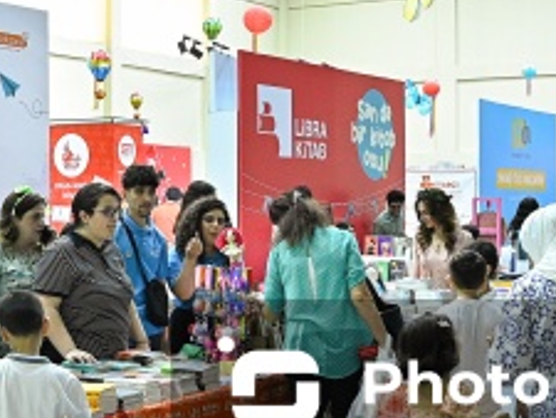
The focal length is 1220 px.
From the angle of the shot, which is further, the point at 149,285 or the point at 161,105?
the point at 161,105

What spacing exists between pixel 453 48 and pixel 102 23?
7.48 meters

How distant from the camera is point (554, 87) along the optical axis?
23.3m

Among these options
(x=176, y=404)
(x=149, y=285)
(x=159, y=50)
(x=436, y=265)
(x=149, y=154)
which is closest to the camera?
(x=176, y=404)

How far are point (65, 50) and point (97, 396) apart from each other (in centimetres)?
1574

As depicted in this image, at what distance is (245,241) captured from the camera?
7.13 m

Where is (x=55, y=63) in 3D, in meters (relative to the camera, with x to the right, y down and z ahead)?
(-3.45, -2.28, 18.69)

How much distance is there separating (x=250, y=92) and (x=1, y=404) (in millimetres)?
4478

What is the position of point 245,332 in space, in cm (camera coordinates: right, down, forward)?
(-12, 46, 455)

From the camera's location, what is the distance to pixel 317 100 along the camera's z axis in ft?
27.8

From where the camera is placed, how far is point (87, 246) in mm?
4303

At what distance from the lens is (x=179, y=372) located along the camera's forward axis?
13.8ft

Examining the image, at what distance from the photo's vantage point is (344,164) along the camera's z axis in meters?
9.00

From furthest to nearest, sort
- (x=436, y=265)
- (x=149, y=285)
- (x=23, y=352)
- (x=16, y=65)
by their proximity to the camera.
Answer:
(x=16, y=65) → (x=436, y=265) → (x=149, y=285) → (x=23, y=352)

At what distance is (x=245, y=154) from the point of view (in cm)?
741

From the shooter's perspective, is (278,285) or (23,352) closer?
(23,352)

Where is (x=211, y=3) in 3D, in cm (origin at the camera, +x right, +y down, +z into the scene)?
(-125, -385, 2285)

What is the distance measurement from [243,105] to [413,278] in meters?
1.46

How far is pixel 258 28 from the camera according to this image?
16332mm

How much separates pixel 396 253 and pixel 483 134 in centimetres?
403

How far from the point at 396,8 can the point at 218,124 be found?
702 centimetres

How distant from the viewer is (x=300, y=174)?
8166 millimetres
